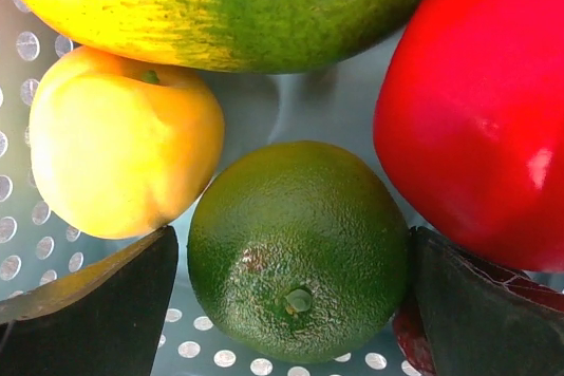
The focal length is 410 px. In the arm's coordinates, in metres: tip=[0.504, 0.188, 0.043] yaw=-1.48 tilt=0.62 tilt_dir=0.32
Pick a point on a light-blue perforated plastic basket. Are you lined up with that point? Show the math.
Light-blue perforated plastic basket: at (1, 58)
Spot straight below the gripper: (291, 232)
Error right in the picture: about -0.091 m
Error up in the picture: about 0.060 m
Picture right, in the arm's axes = (cos(yaw), sin(yaw)) = (cos(-1.48), sin(-1.48)) = (0.091, -0.996)
Picture up, in the arm's axes = (-sin(yaw), cos(yaw)) = (0.996, 0.091)
Move = error right * picture right + error up * picture up = -0.091 * (0.091, -0.996) + 0.060 * (0.996, 0.091) = (0.051, 0.096) m
Goal = tip + move = (0.504, 0.188) + (0.051, 0.096) = (0.555, 0.284) m
Distance to move = sqrt(0.051^2 + 0.096^2) = 0.109 m
Lined up (within 0.02 m)? 0.109 >= 0.02, so no
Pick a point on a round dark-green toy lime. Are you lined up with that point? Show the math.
Round dark-green toy lime: at (299, 249)
Spot straight below the gripper: (291, 232)
Error right in the picture: about 0.008 m
Error up in the picture: about 0.009 m (measured in the arm's xy plane; from this camera angle, the point appears below the landing spot)
Picture right, in the arm's axes = (cos(yaw), sin(yaw)) = (cos(-1.48), sin(-1.48)) = (0.091, -0.996)
Picture up, in the arm's axes = (-sin(yaw), cos(yaw)) = (0.996, 0.091)
Move = error right * picture right + error up * picture up = 0.008 * (0.091, -0.996) + 0.009 * (0.996, 0.091) = (0.010, -0.007) m
Goal = tip + move = (0.504, 0.188) + (0.010, -0.007) = (0.514, 0.181) m
Distance to move = sqrt(0.010^2 + (-0.007)^2) = 0.012 m
Lined up (within 0.02 m)? 0.012 < 0.02, so yes
